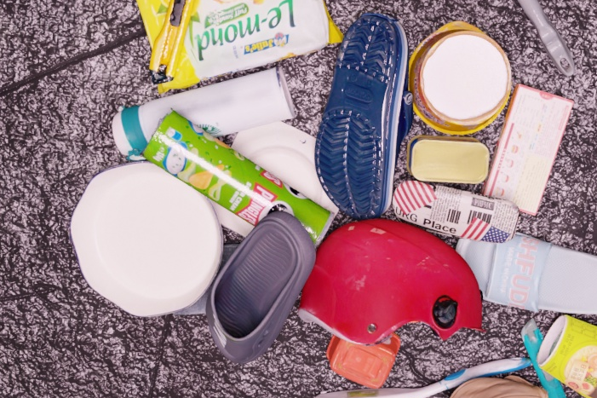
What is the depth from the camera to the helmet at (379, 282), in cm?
97.7
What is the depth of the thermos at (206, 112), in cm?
99.1
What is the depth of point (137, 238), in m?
1.00
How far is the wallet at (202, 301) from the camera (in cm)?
106.3
